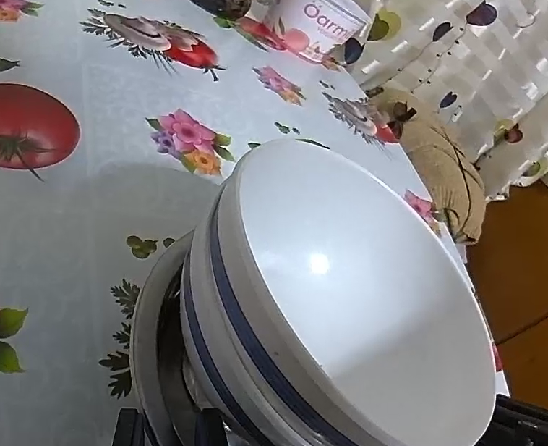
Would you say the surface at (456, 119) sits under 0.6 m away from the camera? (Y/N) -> N
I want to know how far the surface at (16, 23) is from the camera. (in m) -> approx. 0.243 m
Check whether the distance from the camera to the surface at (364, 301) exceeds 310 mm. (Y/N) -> N
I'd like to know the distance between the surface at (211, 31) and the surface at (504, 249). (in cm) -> approx. 87.3 cm
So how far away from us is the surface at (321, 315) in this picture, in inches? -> approx. 6.9 in
